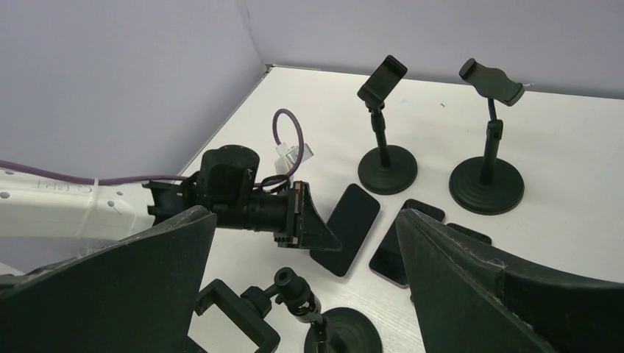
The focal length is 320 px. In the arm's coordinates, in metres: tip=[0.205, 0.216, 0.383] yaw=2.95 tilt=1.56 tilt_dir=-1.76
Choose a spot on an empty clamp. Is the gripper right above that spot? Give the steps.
Empty clamp: pixel (236, 318)
Where the gripper would land: below the image
Error right in the image ~ -0.094 m
Error up in the image ~ -0.010 m (measured parallel to the ground, though from here the point appears above the landing spot)
Image right, in the arm's axes = (cos(yaw), sin(yaw)) = (cos(2.95), sin(2.95)) = (-0.982, 0.190)
Image up, in the arm's axes = (-sin(yaw), cos(yaw)) = (-0.190, -0.982)
Move = error right * image right + error up * image up = -0.094 * (-0.982, 0.190) + (-0.010) * (-0.190, -0.982) = (0.094, -0.008) m
Goal = tip + move = (0.205, 0.216) + (0.094, -0.008) = (0.299, 0.208) m
Distance to move = sqrt(0.094**2 + (-0.008)**2) = 0.094 m
Lined up (within 0.02 m)? 0.094 >= 0.02, so no
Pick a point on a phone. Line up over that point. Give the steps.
Phone: pixel (346, 229)
Where the gripper would land: below the image
Error right in the image ~ -0.046 m
Error up in the image ~ 0.189 m
Image right, in the arm's axes = (cos(yaw), sin(yaw)) = (cos(2.95), sin(2.95)) = (-0.982, 0.190)
Image up, in the arm's axes = (-sin(yaw), cos(yaw)) = (-0.190, -0.982)
Move = error right * image right + error up * image up = -0.046 * (-0.982, 0.190) + 0.189 * (-0.190, -0.982) = (0.009, -0.194) m
Goal = tip + move = (0.205, 0.216) + (0.009, -0.194) = (0.214, 0.022) m
Distance to move = sqrt(0.009**2 + (-0.194)**2) = 0.194 m
Already lined up (within 0.02 m)? 0.194 >= 0.02, so no
